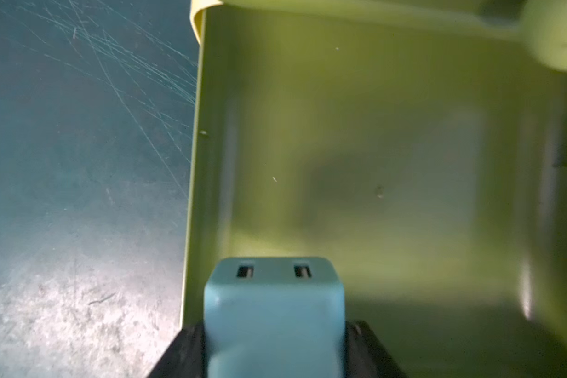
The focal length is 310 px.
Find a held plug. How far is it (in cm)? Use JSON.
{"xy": [273, 338], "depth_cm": 8.3}
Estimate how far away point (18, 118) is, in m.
0.163
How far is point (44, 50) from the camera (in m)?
0.164
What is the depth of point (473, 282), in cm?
17.3
